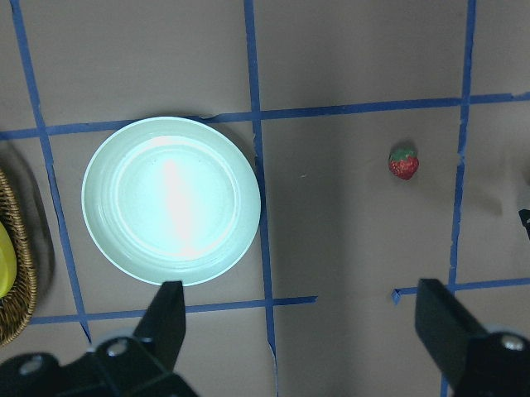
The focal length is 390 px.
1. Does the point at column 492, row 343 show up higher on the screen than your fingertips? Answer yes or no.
no
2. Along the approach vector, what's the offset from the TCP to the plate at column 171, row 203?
about 28.8 cm
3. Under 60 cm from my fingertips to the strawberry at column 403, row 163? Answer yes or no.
yes
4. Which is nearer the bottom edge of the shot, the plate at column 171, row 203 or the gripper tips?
the gripper tips
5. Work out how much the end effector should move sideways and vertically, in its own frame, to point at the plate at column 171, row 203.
left by 13.4 cm and down by 2.8 cm
